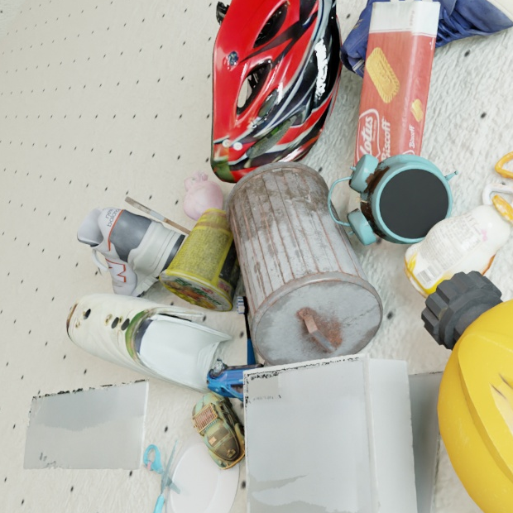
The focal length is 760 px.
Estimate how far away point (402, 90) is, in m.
0.76
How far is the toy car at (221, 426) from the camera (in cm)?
86.1
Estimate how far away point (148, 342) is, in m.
0.91
